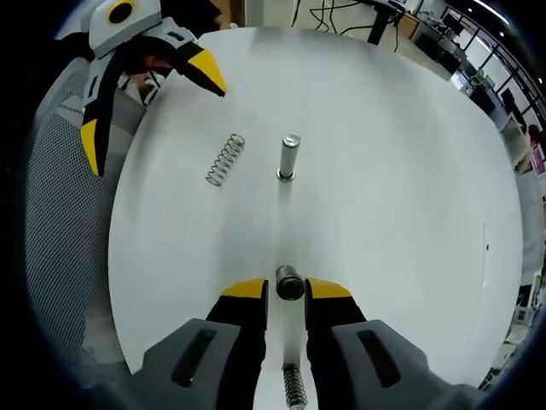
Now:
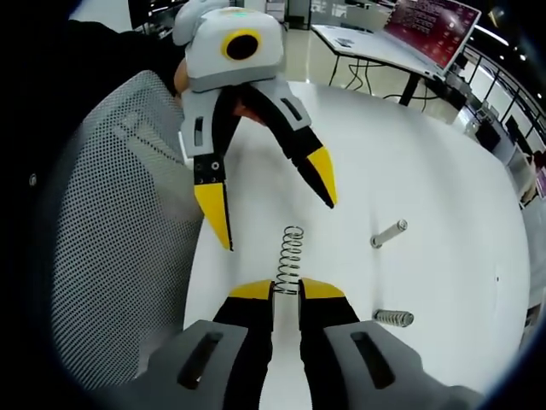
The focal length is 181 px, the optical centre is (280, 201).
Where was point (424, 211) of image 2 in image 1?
[372, 139]
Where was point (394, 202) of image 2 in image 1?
[321, 126]
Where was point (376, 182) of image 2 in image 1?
[298, 104]
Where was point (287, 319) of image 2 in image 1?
[171, 261]
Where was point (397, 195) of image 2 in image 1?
[329, 118]
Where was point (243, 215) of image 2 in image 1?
[147, 157]
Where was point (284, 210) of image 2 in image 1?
[180, 145]
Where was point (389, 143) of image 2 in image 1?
[330, 68]
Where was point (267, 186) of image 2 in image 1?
[171, 125]
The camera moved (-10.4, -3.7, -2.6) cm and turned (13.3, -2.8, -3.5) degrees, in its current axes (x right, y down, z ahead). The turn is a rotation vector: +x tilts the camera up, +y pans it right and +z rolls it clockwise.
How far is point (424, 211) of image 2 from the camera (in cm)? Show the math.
Match in image 1: (372, 139)
Lens distortion: too large to triangulate
Depth ≈ 21.4 cm
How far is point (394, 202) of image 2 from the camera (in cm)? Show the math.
Match in image 1: (321, 126)
Lens distortion: too large to triangulate
Depth ≈ 22.0 cm
